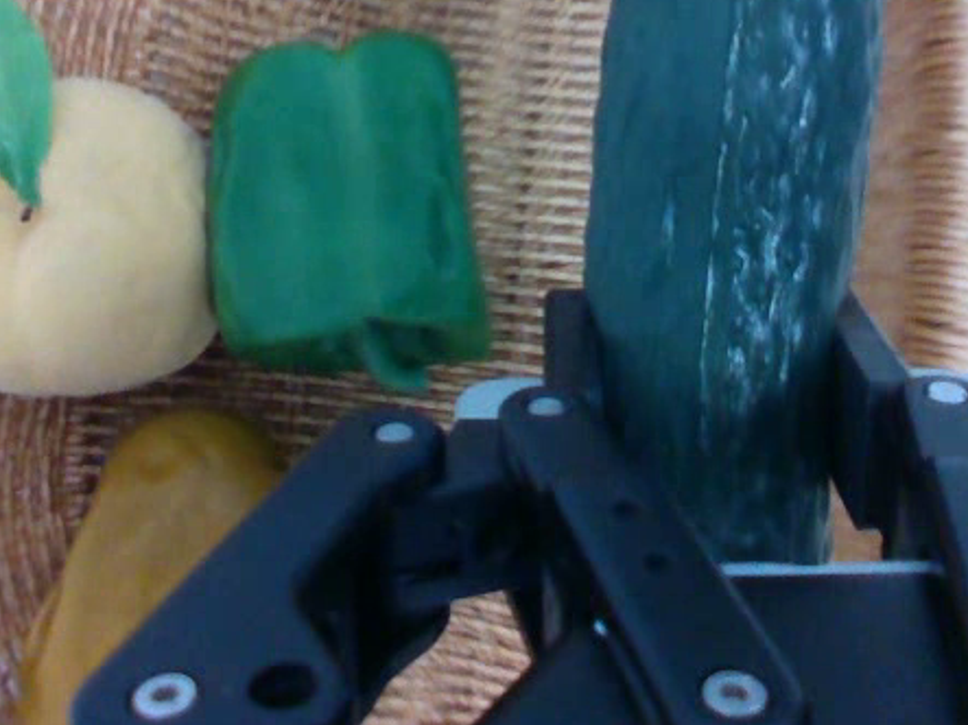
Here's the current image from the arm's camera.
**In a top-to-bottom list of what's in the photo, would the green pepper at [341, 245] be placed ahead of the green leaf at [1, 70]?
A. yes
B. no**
B

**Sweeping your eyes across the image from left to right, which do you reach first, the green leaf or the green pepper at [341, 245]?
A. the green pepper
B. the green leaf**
B

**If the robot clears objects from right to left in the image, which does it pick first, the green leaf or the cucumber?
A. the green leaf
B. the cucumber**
B

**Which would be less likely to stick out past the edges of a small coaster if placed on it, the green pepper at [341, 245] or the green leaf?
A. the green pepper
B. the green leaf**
B

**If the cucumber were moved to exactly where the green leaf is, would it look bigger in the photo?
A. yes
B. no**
B

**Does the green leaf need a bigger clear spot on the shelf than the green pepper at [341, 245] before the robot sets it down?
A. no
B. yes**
A

